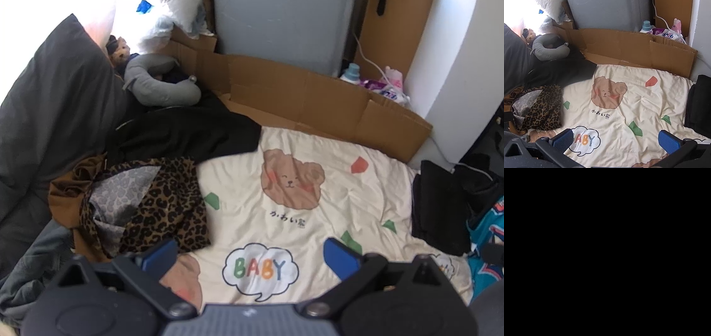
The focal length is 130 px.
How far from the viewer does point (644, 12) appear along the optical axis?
29.80 inches

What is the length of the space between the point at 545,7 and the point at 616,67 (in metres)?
0.67

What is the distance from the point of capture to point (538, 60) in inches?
34.28

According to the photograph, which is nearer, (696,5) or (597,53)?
(696,5)

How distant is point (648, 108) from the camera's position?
1.979ft

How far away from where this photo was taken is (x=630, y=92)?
68.3 cm

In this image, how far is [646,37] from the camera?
654 mm

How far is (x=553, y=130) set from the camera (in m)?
0.66

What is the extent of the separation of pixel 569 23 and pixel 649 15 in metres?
0.55

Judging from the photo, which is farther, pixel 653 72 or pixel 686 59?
pixel 653 72

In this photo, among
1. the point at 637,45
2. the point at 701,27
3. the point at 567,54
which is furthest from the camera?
the point at 567,54

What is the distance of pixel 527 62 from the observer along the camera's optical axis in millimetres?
818

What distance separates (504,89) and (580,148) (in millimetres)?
644

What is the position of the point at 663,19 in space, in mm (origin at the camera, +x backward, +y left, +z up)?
(-800, -376, 462)

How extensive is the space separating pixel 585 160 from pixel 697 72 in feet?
2.39

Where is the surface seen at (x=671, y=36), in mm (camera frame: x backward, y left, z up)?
(-618, -325, 256)

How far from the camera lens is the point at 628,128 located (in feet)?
1.86

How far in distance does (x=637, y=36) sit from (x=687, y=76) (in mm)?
357

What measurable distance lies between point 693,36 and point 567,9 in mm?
813

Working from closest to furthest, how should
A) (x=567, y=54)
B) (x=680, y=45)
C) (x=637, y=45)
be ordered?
(x=680, y=45) < (x=637, y=45) < (x=567, y=54)

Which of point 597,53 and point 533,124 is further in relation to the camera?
point 597,53

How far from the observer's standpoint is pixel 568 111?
2.307 ft

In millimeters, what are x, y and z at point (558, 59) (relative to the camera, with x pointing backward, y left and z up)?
(-886, 341, 176)
